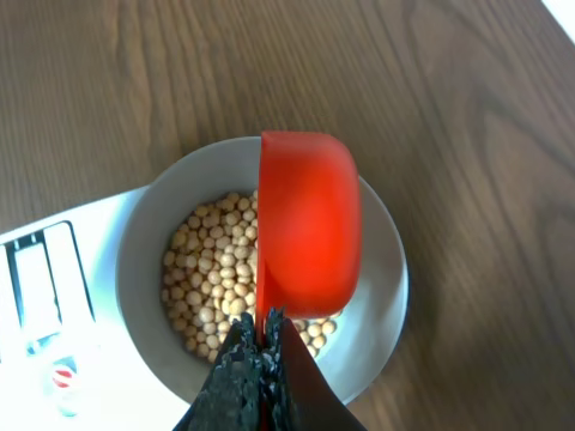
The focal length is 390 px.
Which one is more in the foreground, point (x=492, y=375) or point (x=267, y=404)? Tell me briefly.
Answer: Point (x=267, y=404), by the look of it.
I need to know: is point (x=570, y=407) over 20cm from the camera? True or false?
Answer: True
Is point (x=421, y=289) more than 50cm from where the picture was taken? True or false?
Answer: False
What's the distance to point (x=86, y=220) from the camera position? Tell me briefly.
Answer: The camera is 21.4cm from point (x=86, y=220).
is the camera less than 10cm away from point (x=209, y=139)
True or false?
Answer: False
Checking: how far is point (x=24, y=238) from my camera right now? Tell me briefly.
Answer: It's roughly 21.0cm from the lens.
